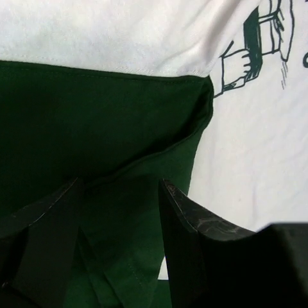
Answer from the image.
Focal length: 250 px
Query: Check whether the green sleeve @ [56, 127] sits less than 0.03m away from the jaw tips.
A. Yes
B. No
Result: B.
